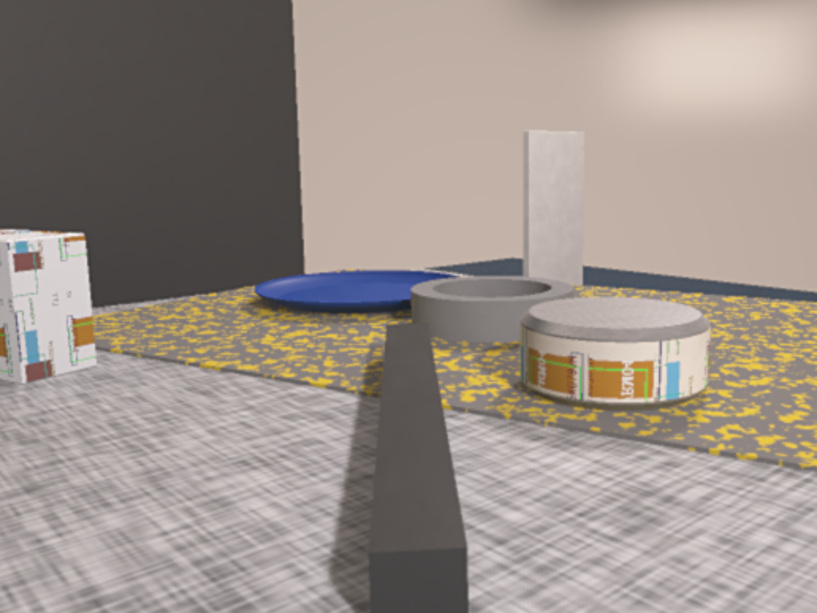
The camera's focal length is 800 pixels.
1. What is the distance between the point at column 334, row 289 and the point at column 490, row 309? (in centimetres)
22.2
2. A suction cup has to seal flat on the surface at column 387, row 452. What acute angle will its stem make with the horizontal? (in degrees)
90
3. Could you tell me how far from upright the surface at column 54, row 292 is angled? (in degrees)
0
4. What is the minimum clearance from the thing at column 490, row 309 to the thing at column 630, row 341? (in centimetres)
5.9
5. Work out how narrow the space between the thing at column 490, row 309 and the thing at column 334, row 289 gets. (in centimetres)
0.6
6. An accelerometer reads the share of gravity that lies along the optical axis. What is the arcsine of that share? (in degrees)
10
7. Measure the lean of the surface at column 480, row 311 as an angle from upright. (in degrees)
0
